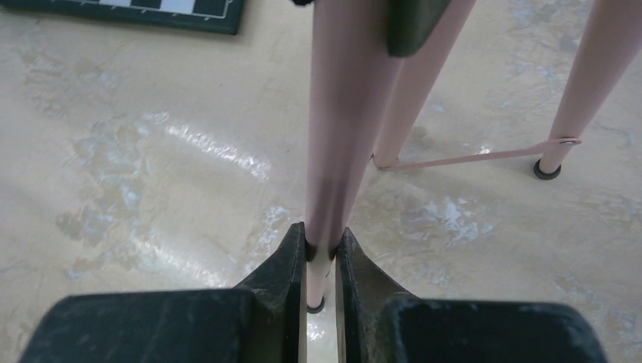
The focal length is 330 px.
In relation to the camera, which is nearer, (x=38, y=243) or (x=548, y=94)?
(x=548, y=94)

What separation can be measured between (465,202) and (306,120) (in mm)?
170

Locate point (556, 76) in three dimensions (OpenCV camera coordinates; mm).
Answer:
(213, -101, 301)

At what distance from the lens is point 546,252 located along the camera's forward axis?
29.1cm

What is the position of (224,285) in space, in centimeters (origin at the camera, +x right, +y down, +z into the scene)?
(-10.2, 9.9, 32.5)

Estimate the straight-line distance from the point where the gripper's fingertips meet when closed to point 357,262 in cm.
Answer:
5.7

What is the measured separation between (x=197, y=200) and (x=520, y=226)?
31.1 centimetres

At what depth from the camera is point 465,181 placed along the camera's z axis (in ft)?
0.997

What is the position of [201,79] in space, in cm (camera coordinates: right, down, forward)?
(-13.2, -11.3, 34.4)

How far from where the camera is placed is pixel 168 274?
333 millimetres

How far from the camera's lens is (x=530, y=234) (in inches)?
11.56

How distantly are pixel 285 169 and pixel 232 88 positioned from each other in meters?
0.103

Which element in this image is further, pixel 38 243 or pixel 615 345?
pixel 38 243

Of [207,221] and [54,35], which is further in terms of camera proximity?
[54,35]

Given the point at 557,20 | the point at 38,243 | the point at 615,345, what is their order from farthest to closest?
the point at 38,243, the point at 557,20, the point at 615,345

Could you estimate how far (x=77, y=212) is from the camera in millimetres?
351

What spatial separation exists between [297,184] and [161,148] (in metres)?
0.152

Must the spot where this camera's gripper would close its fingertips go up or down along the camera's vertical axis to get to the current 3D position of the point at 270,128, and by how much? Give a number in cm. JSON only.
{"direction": "up", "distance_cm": 8.4}

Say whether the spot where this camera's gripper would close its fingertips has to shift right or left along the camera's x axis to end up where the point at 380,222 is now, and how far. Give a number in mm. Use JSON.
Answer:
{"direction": "right", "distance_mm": 52}

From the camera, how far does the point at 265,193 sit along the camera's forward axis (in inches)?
12.87

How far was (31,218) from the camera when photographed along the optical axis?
0.357 m

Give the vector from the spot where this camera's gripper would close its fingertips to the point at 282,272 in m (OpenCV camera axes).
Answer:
(-0.009, -0.004, -0.064)

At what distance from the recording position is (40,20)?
1.229 ft

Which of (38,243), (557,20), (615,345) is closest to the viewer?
(615,345)

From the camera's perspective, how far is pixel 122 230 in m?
0.343

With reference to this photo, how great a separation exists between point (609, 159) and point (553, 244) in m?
0.090

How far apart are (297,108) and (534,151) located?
0.226m
